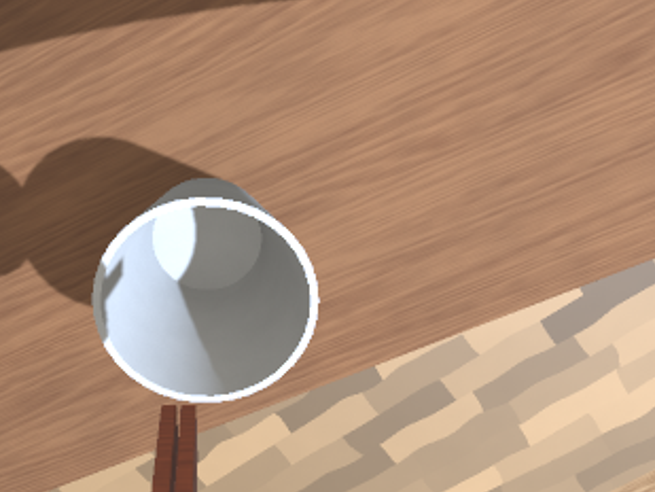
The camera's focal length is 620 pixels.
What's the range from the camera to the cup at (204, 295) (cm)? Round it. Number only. 30
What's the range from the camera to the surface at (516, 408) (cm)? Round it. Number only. 36
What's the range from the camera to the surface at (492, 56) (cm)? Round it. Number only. 30
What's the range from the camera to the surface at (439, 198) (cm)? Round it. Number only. 31
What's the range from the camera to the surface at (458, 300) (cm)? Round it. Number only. 33
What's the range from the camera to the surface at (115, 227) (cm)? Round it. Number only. 29
